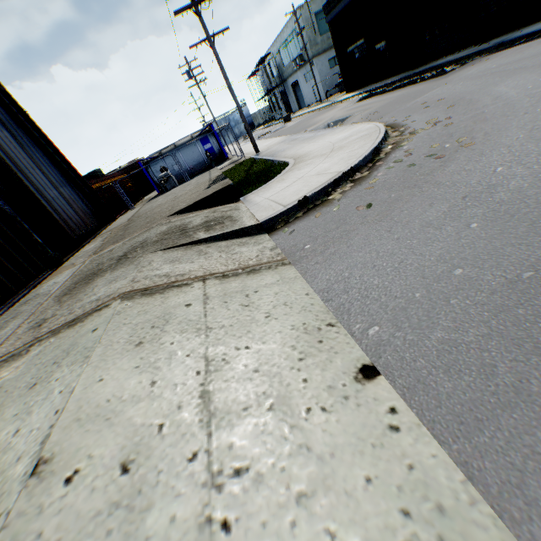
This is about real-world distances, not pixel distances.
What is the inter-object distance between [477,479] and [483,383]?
54 centimetres

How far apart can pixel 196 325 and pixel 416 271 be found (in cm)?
226

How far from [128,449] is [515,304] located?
2798 millimetres

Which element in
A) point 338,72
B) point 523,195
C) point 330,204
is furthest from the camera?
point 338,72

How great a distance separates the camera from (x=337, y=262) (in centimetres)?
338

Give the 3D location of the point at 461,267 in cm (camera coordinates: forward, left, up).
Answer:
(246, -174, 3)

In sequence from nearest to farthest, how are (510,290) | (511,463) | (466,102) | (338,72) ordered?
1. (511,463)
2. (510,290)
3. (466,102)
4. (338,72)

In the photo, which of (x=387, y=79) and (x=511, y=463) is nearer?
(x=511, y=463)

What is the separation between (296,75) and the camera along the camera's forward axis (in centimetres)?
4016

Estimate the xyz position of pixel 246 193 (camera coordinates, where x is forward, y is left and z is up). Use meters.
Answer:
(8.49, 0.76, 2.43)

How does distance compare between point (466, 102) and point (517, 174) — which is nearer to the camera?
point (517, 174)

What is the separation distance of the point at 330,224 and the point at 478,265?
89.6 inches

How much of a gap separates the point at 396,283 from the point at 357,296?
39cm

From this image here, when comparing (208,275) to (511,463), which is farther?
(208,275)

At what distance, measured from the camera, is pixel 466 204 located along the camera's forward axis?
322cm

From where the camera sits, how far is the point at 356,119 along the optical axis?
12.3 m

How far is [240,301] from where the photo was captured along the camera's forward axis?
3094 millimetres

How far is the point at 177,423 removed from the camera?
5.89 feet

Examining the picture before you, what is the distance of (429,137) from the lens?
5.85 m

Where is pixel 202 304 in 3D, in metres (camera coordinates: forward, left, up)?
(3.13, 0.79, -0.40)

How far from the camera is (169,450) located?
5.37ft

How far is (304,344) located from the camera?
7.63 ft

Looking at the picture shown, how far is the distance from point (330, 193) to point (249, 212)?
1.85m
